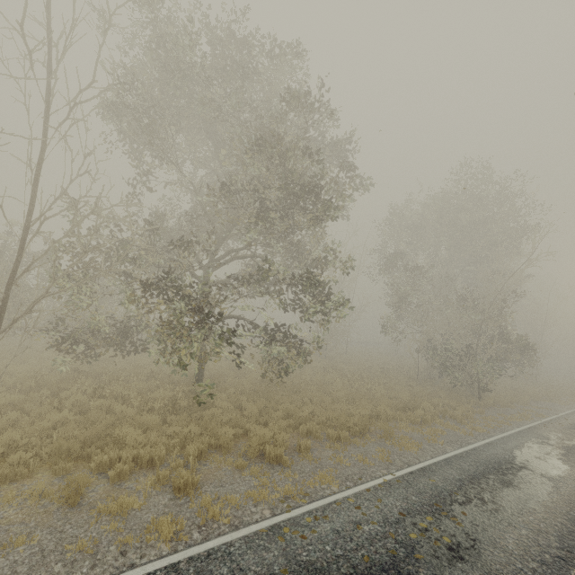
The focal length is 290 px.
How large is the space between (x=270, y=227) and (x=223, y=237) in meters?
3.49

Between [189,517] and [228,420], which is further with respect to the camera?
[228,420]

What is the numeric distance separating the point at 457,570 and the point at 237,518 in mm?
3990

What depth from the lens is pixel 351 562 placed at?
4.79m

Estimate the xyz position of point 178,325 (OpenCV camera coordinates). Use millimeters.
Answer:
(-3399, 1189, 8953)

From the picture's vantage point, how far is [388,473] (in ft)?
26.7

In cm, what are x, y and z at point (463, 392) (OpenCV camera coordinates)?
(1196, 713, 1958)

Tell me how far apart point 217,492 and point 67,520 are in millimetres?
2769

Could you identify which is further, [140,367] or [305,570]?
[140,367]

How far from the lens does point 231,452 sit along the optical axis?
8.41 m

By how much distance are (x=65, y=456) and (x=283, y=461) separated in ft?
17.7

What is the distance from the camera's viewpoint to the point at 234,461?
7.63 metres

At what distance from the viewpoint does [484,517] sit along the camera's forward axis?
6418 mm

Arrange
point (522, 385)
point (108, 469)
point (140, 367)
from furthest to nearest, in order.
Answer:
1. point (522, 385)
2. point (140, 367)
3. point (108, 469)

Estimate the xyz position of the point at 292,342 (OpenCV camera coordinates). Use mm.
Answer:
(236, 2643, 13750)

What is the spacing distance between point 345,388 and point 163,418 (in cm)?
1055

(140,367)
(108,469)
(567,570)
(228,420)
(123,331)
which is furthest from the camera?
(140,367)

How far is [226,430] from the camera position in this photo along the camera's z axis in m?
8.91

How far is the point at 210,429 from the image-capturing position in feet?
29.4

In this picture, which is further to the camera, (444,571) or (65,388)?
(65,388)

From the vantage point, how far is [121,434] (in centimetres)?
773

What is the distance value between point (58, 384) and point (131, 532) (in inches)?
339

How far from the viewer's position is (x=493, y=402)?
18828 mm
